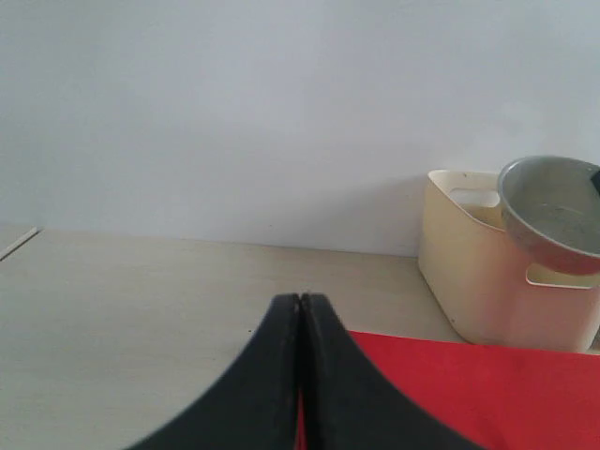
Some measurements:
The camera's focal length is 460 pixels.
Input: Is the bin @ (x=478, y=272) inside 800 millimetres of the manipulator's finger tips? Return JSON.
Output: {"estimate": true}
